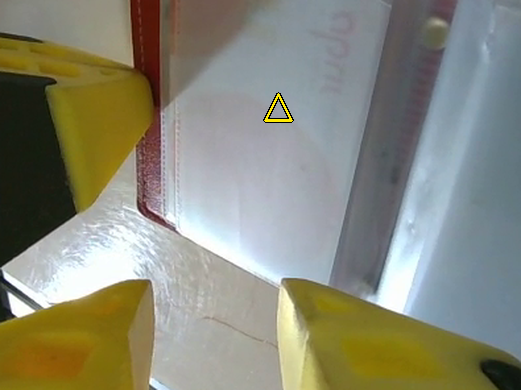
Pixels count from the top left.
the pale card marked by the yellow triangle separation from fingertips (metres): 0.05
